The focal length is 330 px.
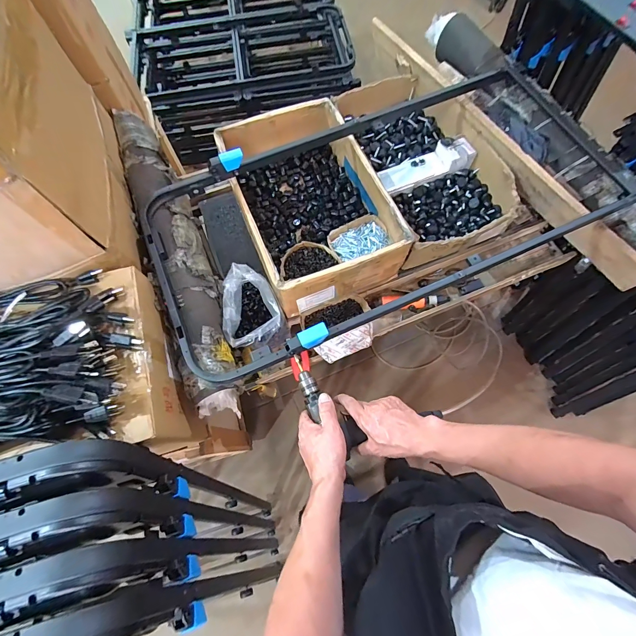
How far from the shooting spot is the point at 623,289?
2.719ft

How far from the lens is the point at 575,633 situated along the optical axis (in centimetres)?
21.6

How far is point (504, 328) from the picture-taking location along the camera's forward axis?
1.579 meters

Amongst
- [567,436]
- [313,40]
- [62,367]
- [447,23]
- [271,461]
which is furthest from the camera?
[313,40]

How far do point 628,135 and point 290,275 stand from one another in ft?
3.042

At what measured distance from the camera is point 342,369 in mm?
1533

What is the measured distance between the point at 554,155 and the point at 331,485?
3.259ft

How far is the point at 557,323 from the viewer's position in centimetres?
135.3

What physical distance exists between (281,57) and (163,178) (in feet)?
5.153

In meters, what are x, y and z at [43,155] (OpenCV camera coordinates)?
(-0.435, -0.257, 0.517)

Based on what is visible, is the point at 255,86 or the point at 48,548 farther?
the point at 255,86

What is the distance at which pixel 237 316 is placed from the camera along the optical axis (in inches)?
29.83

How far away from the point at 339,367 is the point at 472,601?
1.266 metres

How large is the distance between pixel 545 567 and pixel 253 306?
2.308ft

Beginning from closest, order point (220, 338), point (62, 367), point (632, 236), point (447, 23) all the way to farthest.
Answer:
point (62, 367)
point (220, 338)
point (632, 236)
point (447, 23)

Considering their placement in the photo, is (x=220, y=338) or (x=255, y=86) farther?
(x=255, y=86)

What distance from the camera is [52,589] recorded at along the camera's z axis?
15.37 inches

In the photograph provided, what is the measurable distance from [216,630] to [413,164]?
1.710 metres

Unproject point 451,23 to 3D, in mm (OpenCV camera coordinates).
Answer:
(436, -961, 1065)

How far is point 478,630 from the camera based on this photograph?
24.9cm

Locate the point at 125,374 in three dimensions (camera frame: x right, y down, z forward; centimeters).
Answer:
(-34.0, 9.9, 57.8)

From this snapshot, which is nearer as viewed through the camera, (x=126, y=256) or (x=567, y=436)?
(x=567, y=436)

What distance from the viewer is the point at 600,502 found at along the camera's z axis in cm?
36.1
